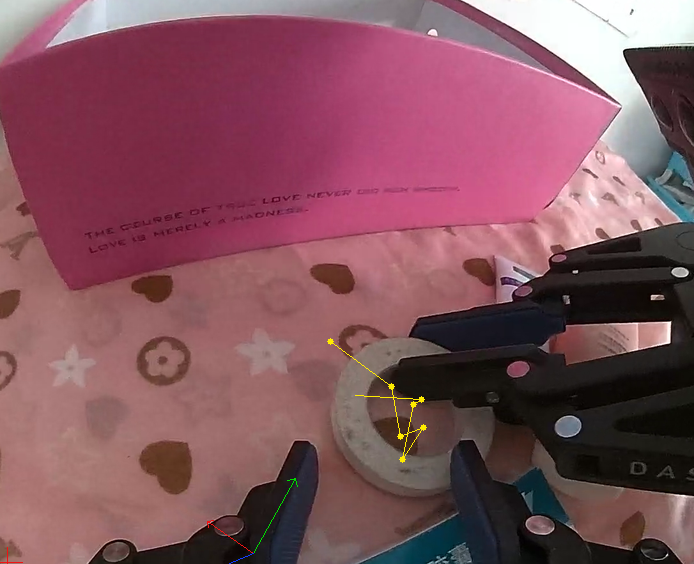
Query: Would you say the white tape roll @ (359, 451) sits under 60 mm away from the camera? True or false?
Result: false
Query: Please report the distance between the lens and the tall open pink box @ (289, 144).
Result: ~142 mm
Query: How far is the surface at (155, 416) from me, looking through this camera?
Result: ~118 mm
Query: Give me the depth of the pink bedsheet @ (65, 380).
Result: ~118 mm
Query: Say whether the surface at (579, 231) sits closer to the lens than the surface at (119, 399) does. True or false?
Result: false
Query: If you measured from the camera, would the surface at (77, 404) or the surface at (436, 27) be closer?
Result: the surface at (77, 404)
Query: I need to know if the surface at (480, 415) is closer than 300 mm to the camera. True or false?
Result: true
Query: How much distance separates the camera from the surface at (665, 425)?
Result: ~67 mm
